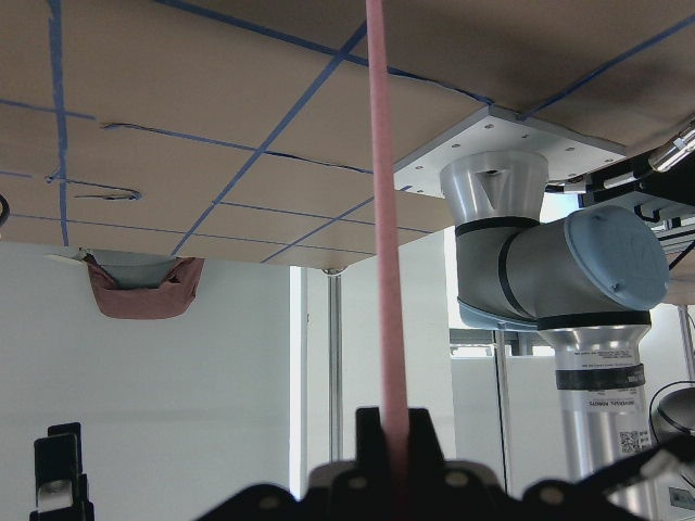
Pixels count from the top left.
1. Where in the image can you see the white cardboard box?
I don't see a white cardboard box.
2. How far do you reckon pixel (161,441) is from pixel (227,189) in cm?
182.5 centimeters
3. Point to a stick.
(386,271)
